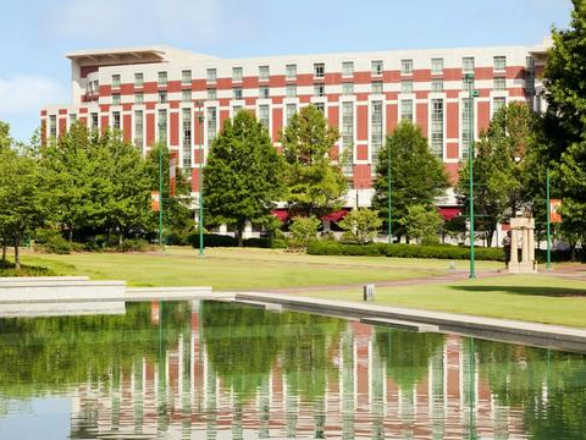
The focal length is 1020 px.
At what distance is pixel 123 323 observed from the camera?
27252mm

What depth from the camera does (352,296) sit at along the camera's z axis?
37478 millimetres

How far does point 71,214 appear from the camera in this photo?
7833cm

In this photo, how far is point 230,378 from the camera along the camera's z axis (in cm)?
1596

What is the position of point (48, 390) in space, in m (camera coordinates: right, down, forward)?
(-3.53, 2.46, 14.78)

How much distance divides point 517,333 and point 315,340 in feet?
14.6

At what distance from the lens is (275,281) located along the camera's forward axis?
4862 centimetres

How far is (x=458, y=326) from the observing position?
24376 mm

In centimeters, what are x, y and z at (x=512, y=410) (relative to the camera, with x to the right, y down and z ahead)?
(277, 240, 1277)

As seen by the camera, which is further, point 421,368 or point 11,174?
point 11,174

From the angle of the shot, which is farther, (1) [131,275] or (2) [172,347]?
(1) [131,275]

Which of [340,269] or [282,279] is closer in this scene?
[282,279]

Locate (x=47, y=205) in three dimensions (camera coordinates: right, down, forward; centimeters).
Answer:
(-1220, -70, 5089)

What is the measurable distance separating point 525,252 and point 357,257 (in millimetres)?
18203

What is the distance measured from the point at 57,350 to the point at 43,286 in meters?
18.5

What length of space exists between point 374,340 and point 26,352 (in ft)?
23.7

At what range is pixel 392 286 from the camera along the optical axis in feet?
148

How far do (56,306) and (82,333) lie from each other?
11.9 m

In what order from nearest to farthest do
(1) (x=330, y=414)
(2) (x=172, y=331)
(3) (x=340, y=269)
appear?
(1) (x=330, y=414) < (2) (x=172, y=331) < (3) (x=340, y=269)

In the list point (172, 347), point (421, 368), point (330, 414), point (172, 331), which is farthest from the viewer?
point (172, 331)

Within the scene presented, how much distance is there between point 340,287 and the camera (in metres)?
44.9

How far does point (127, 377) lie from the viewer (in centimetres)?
1615

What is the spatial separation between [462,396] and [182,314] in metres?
17.6
